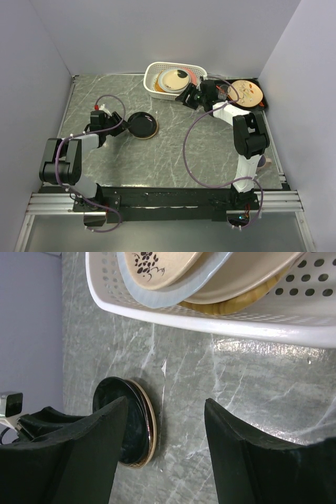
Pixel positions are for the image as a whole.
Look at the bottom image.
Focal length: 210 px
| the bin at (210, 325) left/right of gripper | right |
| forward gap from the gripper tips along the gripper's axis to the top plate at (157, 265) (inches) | 4 |
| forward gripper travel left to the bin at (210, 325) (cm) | 3 |
